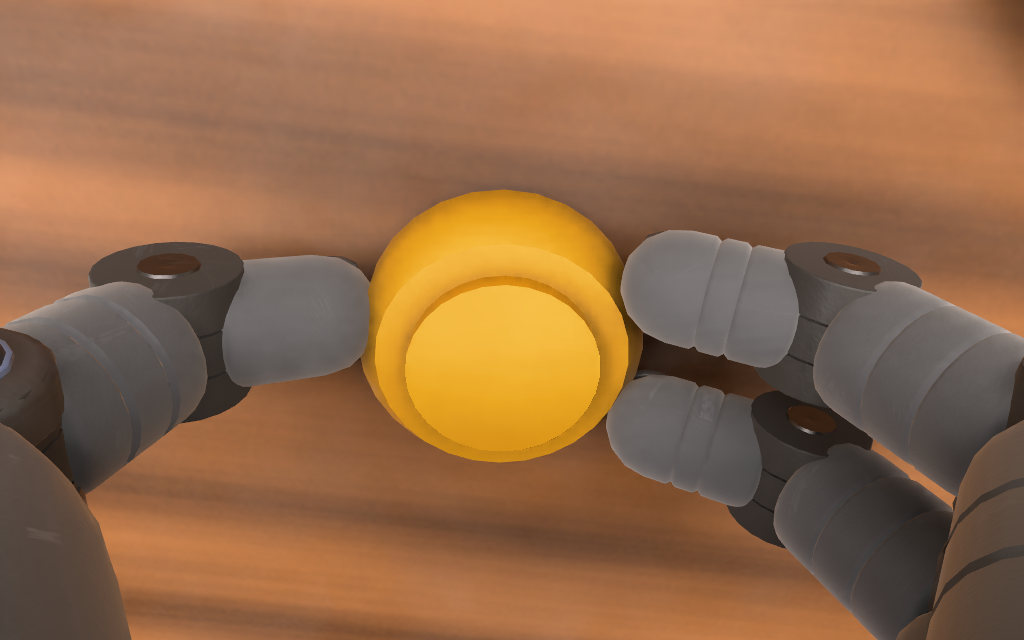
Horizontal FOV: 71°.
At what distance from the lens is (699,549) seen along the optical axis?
0.602ft

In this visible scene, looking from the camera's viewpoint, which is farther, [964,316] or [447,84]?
[447,84]

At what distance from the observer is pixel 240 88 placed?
0.136m

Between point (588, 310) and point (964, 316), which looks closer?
point (964, 316)

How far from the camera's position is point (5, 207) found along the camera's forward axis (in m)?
0.148

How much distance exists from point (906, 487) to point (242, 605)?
0.551 ft

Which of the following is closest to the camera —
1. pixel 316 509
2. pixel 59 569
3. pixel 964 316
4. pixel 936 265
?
pixel 59 569

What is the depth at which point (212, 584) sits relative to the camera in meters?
0.194

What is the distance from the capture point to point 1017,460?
0.247ft

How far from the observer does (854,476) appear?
0.383 feet

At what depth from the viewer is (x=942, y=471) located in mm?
95

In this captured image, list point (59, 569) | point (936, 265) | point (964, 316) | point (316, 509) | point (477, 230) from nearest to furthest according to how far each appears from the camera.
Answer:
point (59, 569) → point (964, 316) → point (477, 230) → point (936, 265) → point (316, 509)

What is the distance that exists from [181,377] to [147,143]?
0.056 metres

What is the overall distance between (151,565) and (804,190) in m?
0.185

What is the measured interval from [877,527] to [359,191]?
4.29 inches

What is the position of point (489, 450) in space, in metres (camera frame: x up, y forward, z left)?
(-0.026, 0.141, 0.004)

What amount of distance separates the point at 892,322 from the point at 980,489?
0.032 metres

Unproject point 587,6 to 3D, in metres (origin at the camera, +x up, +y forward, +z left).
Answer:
(0.056, 0.128, -0.013)

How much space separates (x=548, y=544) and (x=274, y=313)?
98mm

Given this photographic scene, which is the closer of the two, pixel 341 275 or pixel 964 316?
pixel 964 316

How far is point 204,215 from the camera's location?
14.7 centimetres

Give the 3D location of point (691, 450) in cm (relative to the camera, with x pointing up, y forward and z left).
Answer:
(-2.4, 13.1, -3.3)

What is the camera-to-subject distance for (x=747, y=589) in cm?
18.9
